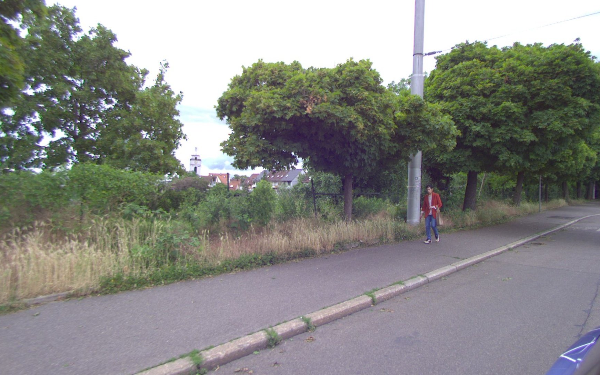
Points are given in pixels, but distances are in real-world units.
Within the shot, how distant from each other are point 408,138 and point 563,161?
47.9ft

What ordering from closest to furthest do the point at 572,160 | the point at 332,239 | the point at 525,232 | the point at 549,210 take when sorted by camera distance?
the point at 332,239, the point at 525,232, the point at 572,160, the point at 549,210

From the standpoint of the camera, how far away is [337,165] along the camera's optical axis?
28.1 ft

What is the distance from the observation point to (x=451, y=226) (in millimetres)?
12037

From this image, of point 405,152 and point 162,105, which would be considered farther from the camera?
point 162,105

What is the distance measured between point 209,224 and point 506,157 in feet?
32.6

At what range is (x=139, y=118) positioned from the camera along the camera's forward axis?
37.6 feet

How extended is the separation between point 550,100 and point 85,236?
12872 mm

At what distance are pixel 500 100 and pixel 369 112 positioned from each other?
6.86m

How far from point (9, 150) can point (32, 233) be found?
11.3 m

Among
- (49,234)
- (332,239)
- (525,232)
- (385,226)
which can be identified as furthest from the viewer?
(525,232)

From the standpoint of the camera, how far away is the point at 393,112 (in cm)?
762

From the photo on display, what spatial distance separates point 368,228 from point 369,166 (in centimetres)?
167

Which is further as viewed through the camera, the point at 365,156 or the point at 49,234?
the point at 365,156

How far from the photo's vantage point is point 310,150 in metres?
7.25

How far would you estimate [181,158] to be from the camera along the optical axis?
579 inches

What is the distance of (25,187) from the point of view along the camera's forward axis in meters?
4.82

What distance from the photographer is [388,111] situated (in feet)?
24.0

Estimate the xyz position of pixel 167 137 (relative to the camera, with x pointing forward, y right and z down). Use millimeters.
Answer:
(13283, -5172, -1890)

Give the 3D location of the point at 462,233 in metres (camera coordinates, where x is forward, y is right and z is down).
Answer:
(11.01, 5.21, 1.41)

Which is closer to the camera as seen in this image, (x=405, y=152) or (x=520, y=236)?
(x=405, y=152)

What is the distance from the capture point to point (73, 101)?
12.6 metres

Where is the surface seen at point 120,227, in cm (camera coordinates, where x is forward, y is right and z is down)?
(560, -295, 63)
